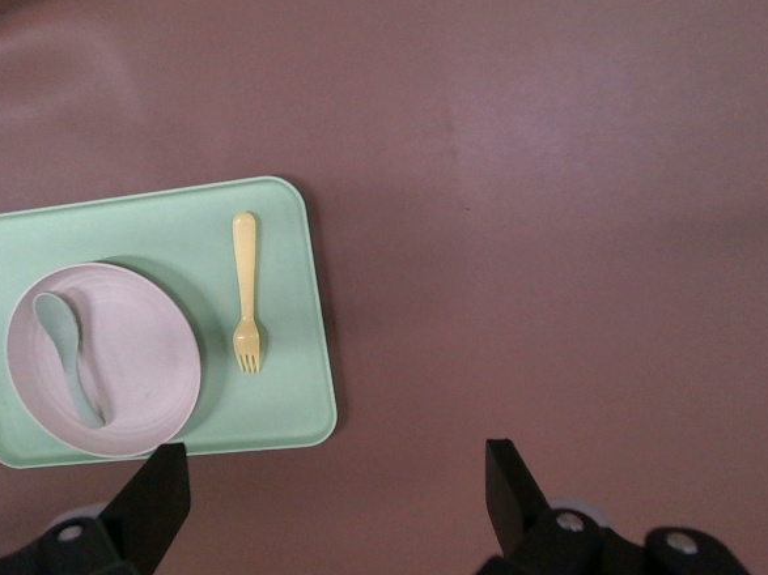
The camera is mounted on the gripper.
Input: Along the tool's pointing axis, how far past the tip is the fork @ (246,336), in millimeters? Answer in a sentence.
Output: The forward offset of the fork @ (246,336) from the gripper's fingertips along the tool axis is 324 millimeters.
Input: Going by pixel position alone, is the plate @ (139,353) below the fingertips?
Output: No.
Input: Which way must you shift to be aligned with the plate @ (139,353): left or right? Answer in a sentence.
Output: To bring the tool in line with the plate @ (139,353), nudge it left.
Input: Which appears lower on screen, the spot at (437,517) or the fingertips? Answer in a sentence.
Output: In the picture, the spot at (437,517) appears lower than the fingertips.
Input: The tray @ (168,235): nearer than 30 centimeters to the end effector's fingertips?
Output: No
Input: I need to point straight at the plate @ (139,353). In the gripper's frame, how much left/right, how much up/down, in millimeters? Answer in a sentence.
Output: To center the plate @ (139,353) on the tool axis, the gripper moves 219 millimeters left and 70 millimeters down.
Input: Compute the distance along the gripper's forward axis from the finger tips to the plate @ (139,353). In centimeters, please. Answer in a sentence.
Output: Along the gripper's pointing direction, the plate @ (139,353) lies ahead of the fingertips by 33.9 centimeters.
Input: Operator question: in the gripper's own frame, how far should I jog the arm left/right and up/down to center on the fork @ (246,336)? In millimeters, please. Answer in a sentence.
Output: In the gripper frame, pointing the fingers straight at the fork @ (246,336) calls for a shift of 106 millimeters left and 49 millimeters down.
